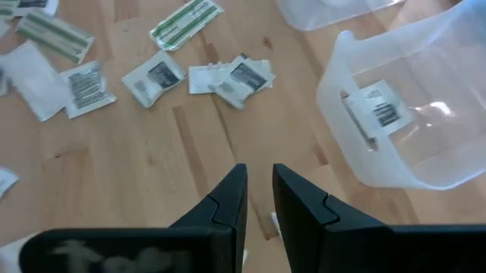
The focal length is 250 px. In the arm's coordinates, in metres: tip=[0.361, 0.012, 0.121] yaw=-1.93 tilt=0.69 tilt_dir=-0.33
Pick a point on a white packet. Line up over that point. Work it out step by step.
White packet: at (159, 74)
Spot straight below the gripper: (255, 200)
Gap right in the image ≈ -0.103 m
Gap up in the image ≈ 0.131 m
Image right, in the arm's axes = (cos(yaw), sin(yaw)) = (cos(-1.93), sin(-1.93)) = (-0.352, -0.936)
Image up, in the arm's axes = (-sin(yaw), cos(yaw)) = (0.936, -0.352)
Move = gap right × image right + gap up × image up = -0.103 × (-0.352, -0.936) + 0.131 × (0.936, -0.352) = (0.159, 0.050) m
New position = tip + move = (0.361, 0.012) + (0.159, 0.050) = (0.520, 0.062) m
Distance to move = √(0.159² + 0.050²) = 0.167 m
Lined up before moving (within 0.02 m)? 0.167 ≥ 0.02, so no
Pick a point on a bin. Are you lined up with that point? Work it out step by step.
Bin: at (422, 60)
Spot straight below the gripper: (255, 200)
Gap right in the image ≈ 0.203 m
Gap up in the image ≈ 0.163 m
Image right, in the arm's axes = (cos(yaw), sin(yaw)) = (cos(-1.93), sin(-1.93)) = (-0.352, -0.936)
Image up, in the arm's axes = (-sin(yaw), cos(yaw)) = (0.936, -0.352)
Move = gap right × image right + gap up × image up = 0.203 × (-0.352, -0.936) + 0.163 × (0.936, -0.352) = (0.081, -0.247) m
New position = tip + move = (0.361, 0.012) + (0.081, -0.247) = (0.442, -0.235) m
Distance to move = √(0.081² + (-0.247)²) = 0.260 m
Lined up (within 0.02 m)? 0.260 ≥ 0.02, so no
